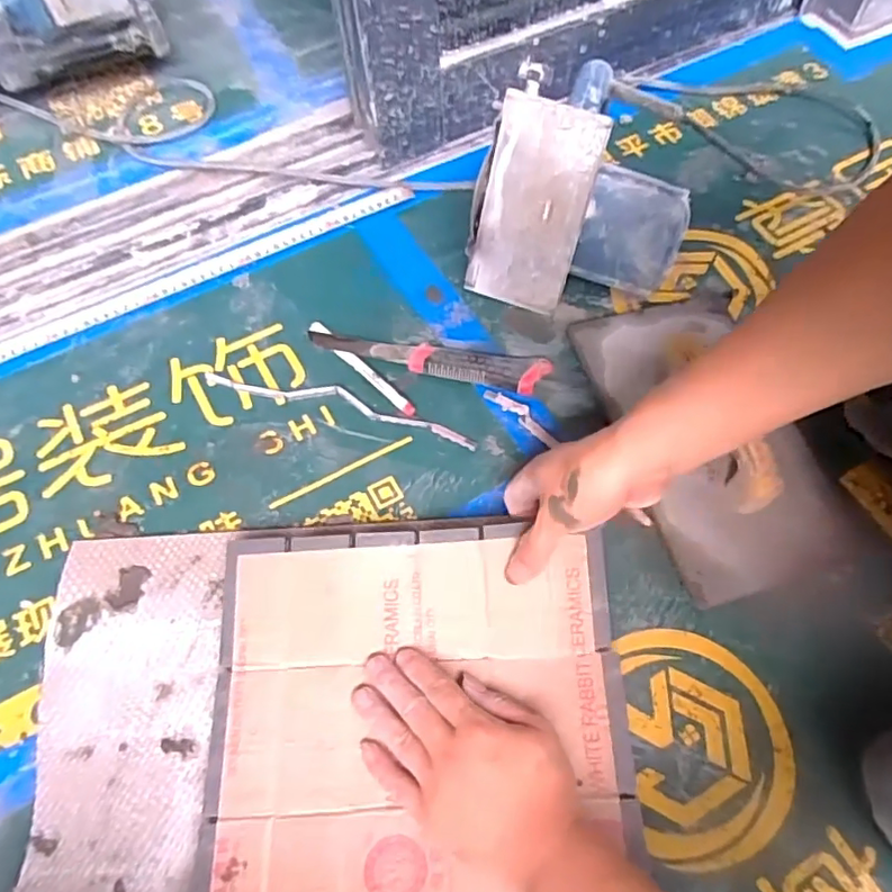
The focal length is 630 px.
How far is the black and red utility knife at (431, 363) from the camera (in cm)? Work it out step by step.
Opposite edges: (307, 335), (551, 375)
Physical span across the view ~ 23.5 cm
Span in the image = sqrt((551 - 307)**2 + (375 - 335)**2) = 247 px
Depth = focal length * physical span / span in the image = 630 * 23.5 / 247 = 59.9 cm
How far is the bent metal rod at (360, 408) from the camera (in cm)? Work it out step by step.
Opposite edges: (204, 378), (474, 440)
Physical span across the view ~ 25.6 cm
Span in the image = sqrt((474 - 204)**2 + (440 - 378)**2) = 277 px
Depth = focal length * physical span / span in the image = 630 * 25.6 / 277 = 58.2 cm
